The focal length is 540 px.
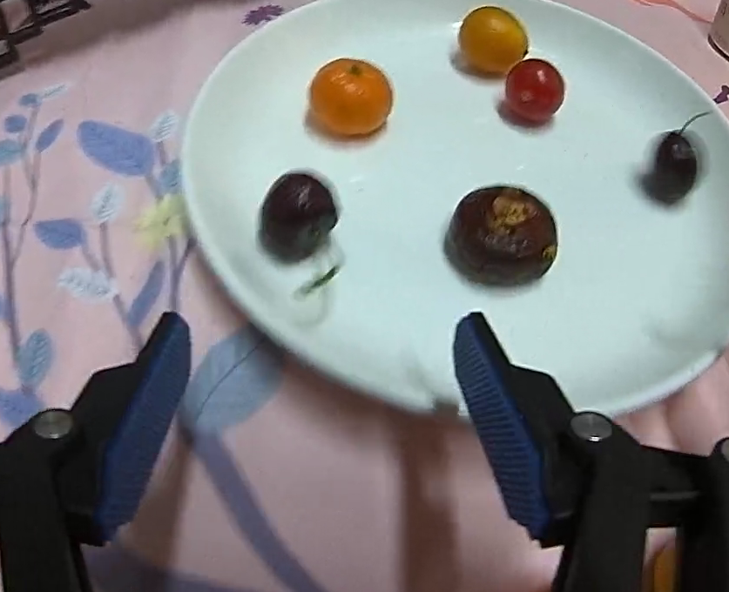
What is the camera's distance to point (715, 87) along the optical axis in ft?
0.945

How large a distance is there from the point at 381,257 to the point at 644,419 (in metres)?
0.118

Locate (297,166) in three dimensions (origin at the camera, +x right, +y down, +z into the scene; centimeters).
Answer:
(-2.9, -5.6, 22.5)

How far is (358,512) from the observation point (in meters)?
0.157

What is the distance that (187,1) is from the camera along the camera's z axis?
0.303 m

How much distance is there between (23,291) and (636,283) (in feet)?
0.813

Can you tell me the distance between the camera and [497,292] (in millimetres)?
194

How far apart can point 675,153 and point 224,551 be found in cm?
23.2

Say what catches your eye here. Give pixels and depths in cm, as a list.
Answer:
- fruit plate (712, 311): 17.0 cm

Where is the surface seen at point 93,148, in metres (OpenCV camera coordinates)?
(-0.131, -0.067, 0.227)

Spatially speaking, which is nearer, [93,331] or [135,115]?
[93,331]

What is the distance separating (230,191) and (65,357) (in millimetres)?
90

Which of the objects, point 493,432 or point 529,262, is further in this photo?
point 529,262

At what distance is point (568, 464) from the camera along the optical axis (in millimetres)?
79

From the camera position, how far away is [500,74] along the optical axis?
0.262 meters

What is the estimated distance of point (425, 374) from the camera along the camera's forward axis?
172 mm

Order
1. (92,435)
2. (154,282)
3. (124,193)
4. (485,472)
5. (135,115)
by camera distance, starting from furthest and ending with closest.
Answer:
(135,115) > (124,193) > (154,282) > (485,472) > (92,435)

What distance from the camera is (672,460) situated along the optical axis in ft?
0.256
